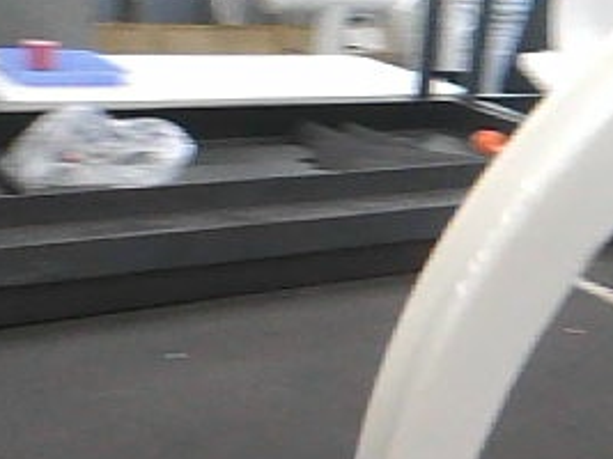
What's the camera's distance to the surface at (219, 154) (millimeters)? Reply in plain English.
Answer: The surface at (219, 154) sits 1950mm from the camera.
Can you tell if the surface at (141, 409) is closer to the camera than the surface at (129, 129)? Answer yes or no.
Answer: yes
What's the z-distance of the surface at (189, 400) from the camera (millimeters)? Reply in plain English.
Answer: The distance from the camera to the surface at (189, 400) is 924mm.
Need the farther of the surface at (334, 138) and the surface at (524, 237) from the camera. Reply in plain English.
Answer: Between the surface at (334, 138) and the surface at (524, 237), the greater distance from the camera belongs to the surface at (334, 138).
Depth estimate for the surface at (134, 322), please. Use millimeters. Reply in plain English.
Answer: The depth of the surface at (134, 322) is 1068mm.
